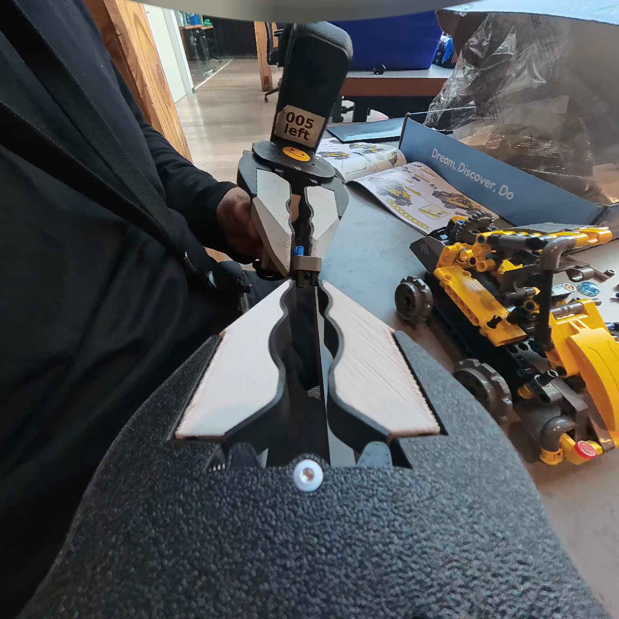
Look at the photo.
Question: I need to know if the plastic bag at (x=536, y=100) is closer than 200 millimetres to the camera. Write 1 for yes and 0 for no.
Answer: 0

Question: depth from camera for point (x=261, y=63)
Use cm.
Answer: 367.3 centimetres.

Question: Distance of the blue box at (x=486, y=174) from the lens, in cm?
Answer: 33.4 centimetres.

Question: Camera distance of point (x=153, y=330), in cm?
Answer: 18.4 centimetres.

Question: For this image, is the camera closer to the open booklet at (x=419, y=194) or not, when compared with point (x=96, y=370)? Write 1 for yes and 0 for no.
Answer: 0

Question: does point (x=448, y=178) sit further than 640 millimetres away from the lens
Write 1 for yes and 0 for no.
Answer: 0

